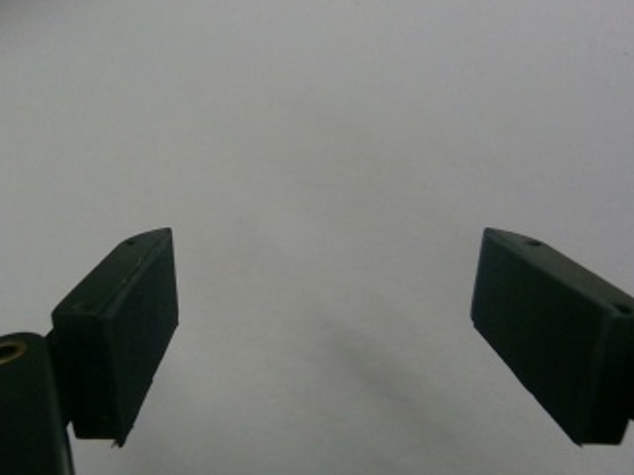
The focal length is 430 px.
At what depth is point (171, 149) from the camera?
19.9 cm

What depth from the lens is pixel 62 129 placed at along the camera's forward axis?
20.6 centimetres

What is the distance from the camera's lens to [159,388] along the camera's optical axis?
148mm

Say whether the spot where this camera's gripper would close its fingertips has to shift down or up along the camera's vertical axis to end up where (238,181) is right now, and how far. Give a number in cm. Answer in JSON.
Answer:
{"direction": "up", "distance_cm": 3.2}

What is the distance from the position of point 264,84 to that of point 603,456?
20.1cm

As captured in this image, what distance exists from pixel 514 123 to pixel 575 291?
14.9cm

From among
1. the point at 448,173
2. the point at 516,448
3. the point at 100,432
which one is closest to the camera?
the point at 100,432

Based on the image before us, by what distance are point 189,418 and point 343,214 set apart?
0.097 m

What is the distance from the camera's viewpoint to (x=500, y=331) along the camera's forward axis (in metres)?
0.094

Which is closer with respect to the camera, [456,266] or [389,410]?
[389,410]

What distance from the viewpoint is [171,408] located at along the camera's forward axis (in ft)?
0.477

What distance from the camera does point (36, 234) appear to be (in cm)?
17.9

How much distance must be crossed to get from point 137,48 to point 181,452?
20.8cm

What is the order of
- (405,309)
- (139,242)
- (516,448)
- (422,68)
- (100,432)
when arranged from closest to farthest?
(100,432), (139,242), (516,448), (405,309), (422,68)

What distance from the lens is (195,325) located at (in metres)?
0.159

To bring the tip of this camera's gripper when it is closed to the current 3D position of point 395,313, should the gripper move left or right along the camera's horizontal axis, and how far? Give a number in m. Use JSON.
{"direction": "right", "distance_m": 0.028}

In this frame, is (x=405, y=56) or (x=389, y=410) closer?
(x=389, y=410)

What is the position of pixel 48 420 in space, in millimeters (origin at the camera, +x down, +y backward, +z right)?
(22, -49, -32)

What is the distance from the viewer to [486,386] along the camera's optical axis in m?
0.148

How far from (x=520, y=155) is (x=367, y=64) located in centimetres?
8.7

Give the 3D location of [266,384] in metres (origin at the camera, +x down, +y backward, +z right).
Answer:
(0.051, -0.149, -0.018)

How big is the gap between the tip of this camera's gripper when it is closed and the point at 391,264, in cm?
6.4

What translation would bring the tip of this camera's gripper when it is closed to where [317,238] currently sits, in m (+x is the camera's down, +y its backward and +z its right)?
(-0.006, -0.063, 0.000)

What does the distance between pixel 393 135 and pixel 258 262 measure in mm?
86

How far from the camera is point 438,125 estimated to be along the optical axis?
0.664 feet

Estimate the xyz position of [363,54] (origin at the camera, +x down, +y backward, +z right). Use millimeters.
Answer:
(-95, -225, 24)

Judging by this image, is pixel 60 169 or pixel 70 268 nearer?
pixel 70 268
